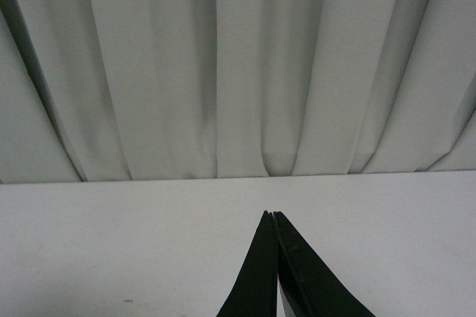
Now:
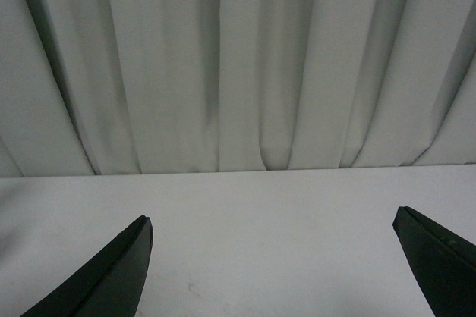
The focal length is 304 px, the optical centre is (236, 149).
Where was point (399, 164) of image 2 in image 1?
[414, 170]
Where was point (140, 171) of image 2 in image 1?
[130, 178]
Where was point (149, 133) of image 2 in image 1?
[138, 137]
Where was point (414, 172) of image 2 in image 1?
[431, 179]
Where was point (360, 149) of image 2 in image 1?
[373, 154]
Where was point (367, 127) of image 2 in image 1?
[381, 130]
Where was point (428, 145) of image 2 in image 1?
[448, 150]
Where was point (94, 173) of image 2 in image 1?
[80, 179]
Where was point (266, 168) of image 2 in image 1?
[269, 174]
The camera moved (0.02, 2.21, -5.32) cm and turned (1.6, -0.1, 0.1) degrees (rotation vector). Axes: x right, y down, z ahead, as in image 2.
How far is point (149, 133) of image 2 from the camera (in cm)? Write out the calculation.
In image 1: (138, 137)
Lens distortion: small
With the camera's turn undone = (138, 137) rotated by (-1.6, 0.1, -0.1) degrees = (139, 146)
Parallax in y = 146 − 133 = 13 px
Pixels from centre = 146 − 149 = -3 px
Depth = (focal length × move down − pixels from centre × move ahead) / parallax = (304 × 2.21 − (-3) × (-5.32)) / 13 = (671.84 − 15.96) / 13 = 655.88 / 13 = 50.5 cm
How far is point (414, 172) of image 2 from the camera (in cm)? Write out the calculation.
In image 1: (431, 179)
Lens distortion: small
With the camera's turn undone = (431, 179) rotated by (-1.6, 0.1, -0.1) degrees = (432, 187)
Parallax in x = 432 − 414 = 18 px
Pixels from centre = 432 − 236 = 196 px
Depth = (focal length × move right − pixels from centre × move ahead) / parallax = (304 × 0.02 − 196 × (-5.32)) / 18 = (6.08 − (-1042.72)) / 18 = 1048.8 / 18 = 58.3 cm
